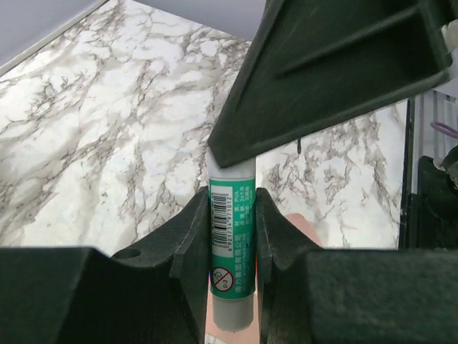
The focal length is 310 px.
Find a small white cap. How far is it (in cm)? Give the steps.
Pixel: (232, 315)
Endpoints: (213, 312), (252, 312)
Apparent size = 252 - 213 = 39 px
Physical size ≈ 1.6 cm
Depth = focal length · physical size / apparent size = 310 · 1.6 / 39 = 12.7 cm
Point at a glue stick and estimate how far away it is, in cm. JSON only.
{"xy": [231, 184], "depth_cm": 11.9}
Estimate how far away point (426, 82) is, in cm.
9.8
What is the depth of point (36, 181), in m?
0.43
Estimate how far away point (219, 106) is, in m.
0.57
